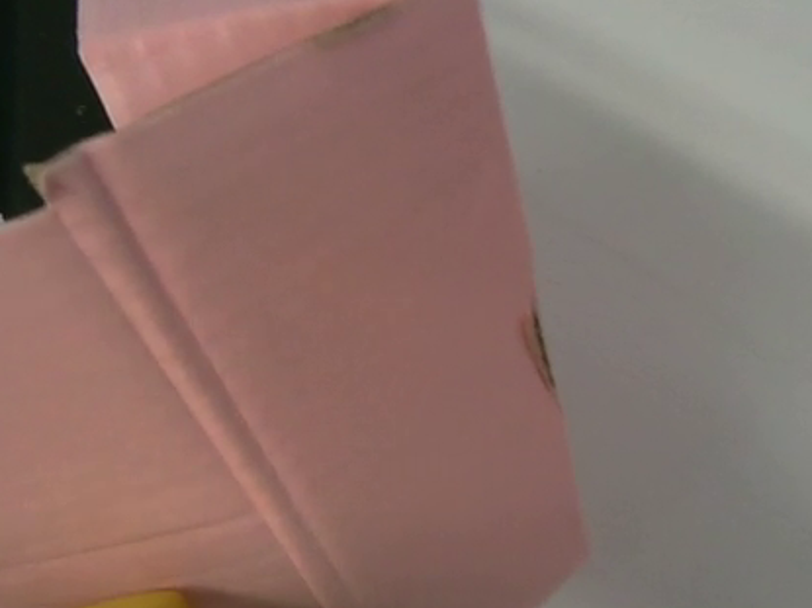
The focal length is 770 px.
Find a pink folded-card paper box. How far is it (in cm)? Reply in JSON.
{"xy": [241, 378], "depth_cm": 7.7}
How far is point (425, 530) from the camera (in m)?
0.101
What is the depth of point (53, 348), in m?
0.071
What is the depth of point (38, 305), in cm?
6.8
